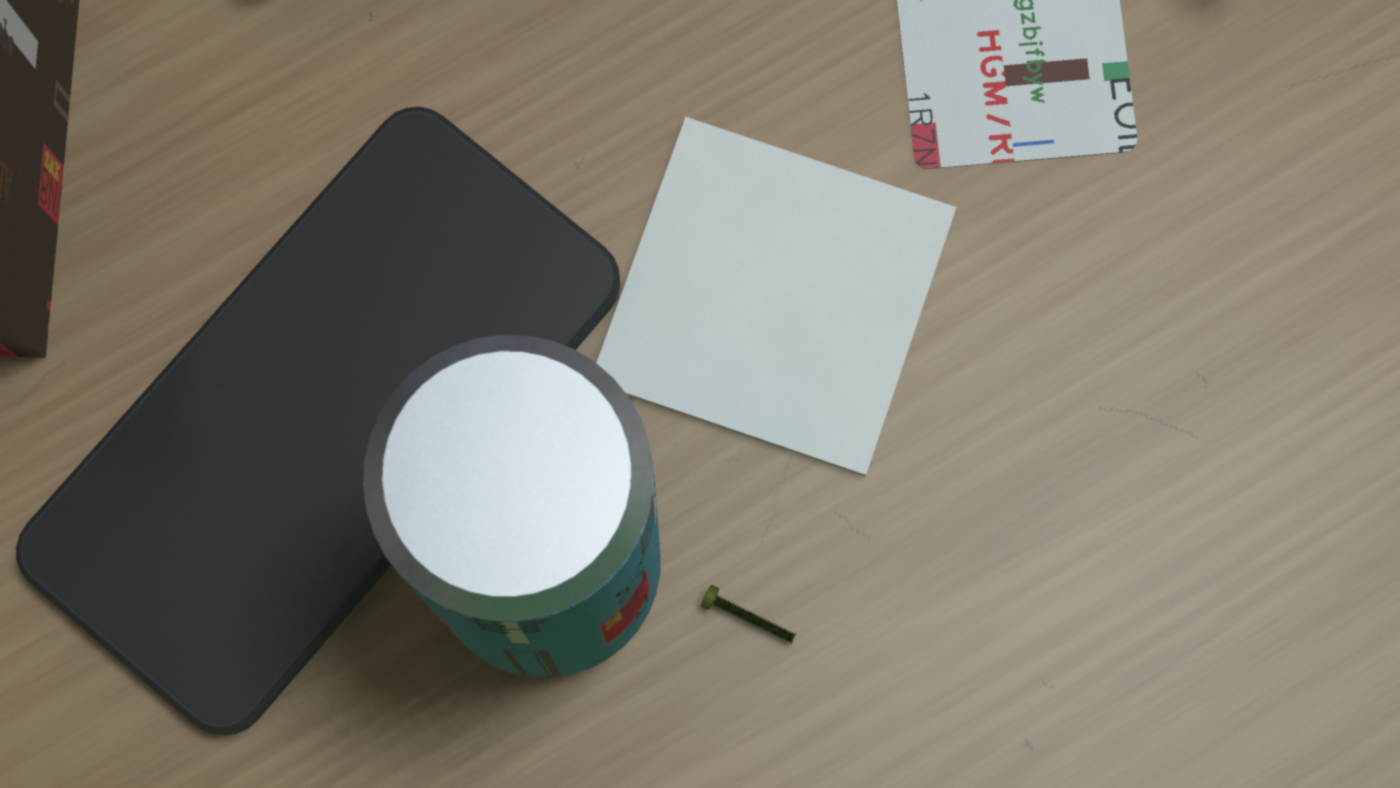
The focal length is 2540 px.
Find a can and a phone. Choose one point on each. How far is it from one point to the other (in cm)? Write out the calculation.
Can: pixel (519, 502), depth ≈ 45.8 cm
Phone: pixel (285, 413), depth ≈ 58.9 cm
Difference across the image ≈ 6.5 cm
Depth difference = 58.9 - 45.8 = 13.1 cm
Distance = √(difference across the image² + depth difference²) = √(6.5² + 13.1²) = 14.6 cm
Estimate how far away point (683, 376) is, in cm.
59.6
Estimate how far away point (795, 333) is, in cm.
59.9
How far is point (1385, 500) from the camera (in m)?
0.59
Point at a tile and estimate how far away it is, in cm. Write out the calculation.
Pixel: (775, 295)
Edge pixels: (638, 249), (910, 341)
Size in the image = √((910 - 638)² + (341 - 249)²) = 287 px
Actual size ≈ 6.8 cm
Depth = focal length · actual size / size in the image = 2540 · 6.8 / 287 = 60.2 cm
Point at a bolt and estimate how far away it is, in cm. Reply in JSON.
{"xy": [744, 614], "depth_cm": 58.5}
